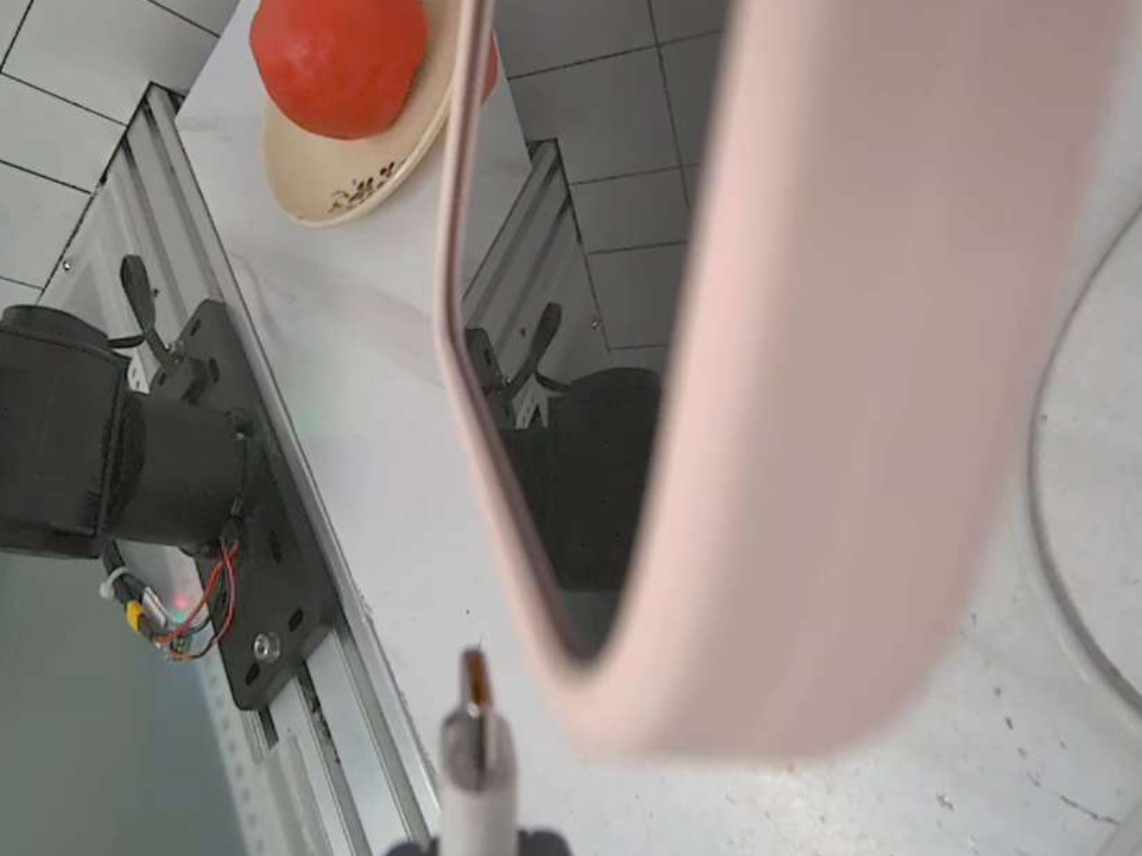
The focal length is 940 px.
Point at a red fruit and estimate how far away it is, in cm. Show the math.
Pixel: (339, 24)
Edges: (259, 6), (418, 66)
Size in the image = sqrt((418 - 259)^2 + (66 - 6)^2) = 170 px
Real size ≈ 7.3 cm
Depth = focal length * real size / size in the image = 940 * 7.3 / 170 = 40.4 cm
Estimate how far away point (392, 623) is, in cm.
37.4
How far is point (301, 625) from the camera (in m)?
0.40
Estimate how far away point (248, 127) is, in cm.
55.5
